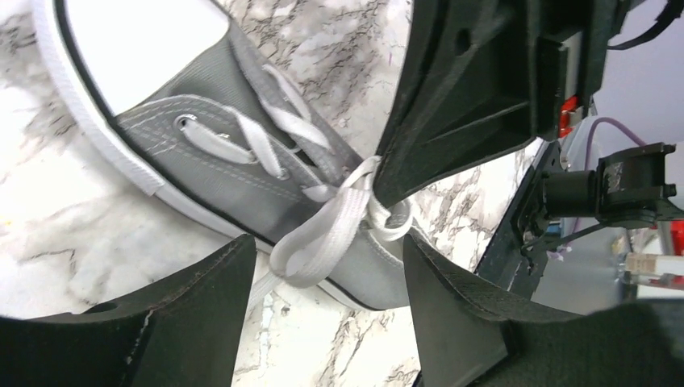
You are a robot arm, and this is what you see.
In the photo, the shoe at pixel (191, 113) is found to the left of the gripper.
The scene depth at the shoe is 14.6 cm.
